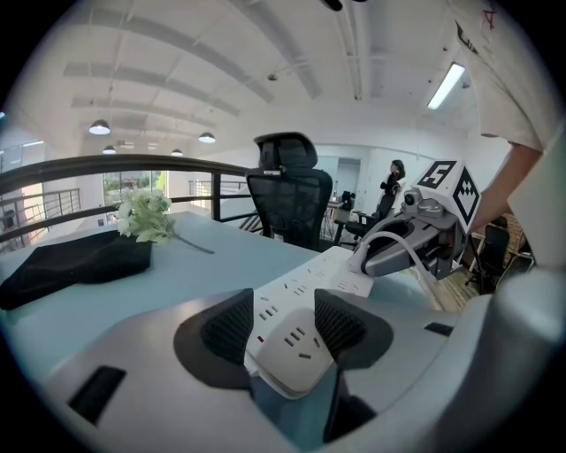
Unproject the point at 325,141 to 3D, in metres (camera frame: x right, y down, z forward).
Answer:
(1.051, -2.177, 3.104)

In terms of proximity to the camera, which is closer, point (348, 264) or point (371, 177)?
point (348, 264)

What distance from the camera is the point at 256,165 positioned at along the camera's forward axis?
13.773 ft

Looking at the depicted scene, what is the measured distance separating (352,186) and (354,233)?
3.619m

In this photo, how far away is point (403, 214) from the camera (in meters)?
0.174

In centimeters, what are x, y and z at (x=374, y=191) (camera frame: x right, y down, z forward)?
(227.1, -82.8, 300.7)

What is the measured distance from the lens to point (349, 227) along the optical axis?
1882 mm

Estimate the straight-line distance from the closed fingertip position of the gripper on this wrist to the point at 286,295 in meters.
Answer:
0.015

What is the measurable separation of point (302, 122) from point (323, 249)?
12.487 feet

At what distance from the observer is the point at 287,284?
12.4 cm

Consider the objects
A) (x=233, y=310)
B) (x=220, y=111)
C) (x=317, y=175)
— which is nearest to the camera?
(x=233, y=310)

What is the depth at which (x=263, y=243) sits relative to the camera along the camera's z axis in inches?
12.19

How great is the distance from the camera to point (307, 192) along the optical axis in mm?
608

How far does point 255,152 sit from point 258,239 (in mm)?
4616

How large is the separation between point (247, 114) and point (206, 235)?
551.8 centimetres

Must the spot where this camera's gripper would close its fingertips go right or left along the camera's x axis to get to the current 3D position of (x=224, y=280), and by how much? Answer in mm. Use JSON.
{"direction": "left", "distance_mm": 96}

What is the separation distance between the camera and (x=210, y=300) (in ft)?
0.209

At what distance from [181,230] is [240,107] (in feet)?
18.374

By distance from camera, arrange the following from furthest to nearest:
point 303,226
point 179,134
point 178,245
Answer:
point 179,134 → point 303,226 → point 178,245

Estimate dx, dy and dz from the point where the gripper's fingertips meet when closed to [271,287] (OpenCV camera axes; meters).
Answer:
(-0.021, 0.008, 0.009)

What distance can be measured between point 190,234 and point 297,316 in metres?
0.326

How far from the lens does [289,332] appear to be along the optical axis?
0.087 meters

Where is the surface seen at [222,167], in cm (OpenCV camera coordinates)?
(-44.1, -39.1, 83.7)

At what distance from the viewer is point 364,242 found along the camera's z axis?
0.505 ft

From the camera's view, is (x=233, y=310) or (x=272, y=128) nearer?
(x=233, y=310)

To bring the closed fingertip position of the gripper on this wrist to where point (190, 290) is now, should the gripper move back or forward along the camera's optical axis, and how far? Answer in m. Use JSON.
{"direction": "forward", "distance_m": 0.029}

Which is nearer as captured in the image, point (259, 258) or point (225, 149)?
point (259, 258)
